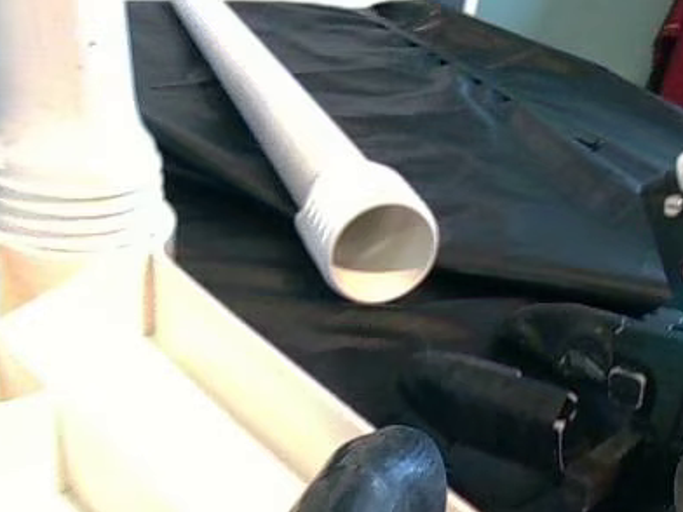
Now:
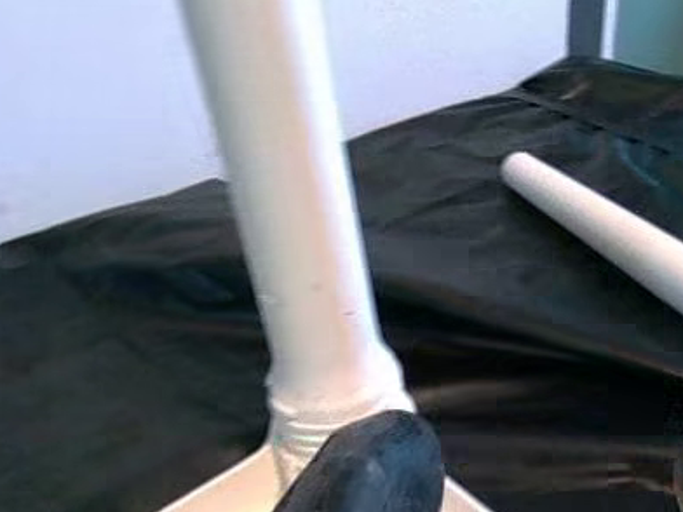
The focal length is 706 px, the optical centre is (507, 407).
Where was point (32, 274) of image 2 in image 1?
out of view
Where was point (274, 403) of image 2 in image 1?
out of view
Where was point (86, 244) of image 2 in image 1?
out of view
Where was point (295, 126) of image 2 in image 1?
out of view
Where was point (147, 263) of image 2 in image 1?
out of view
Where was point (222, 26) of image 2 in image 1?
out of view
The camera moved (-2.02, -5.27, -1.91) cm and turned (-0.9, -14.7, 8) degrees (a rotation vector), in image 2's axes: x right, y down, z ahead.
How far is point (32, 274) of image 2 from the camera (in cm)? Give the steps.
In image 1: out of view, so can't triangulate
Depth by eye ≈ 35.7 cm
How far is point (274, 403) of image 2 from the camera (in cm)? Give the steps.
In image 1: out of view, so can't triangulate
Depth by eye ≈ 23.4 cm
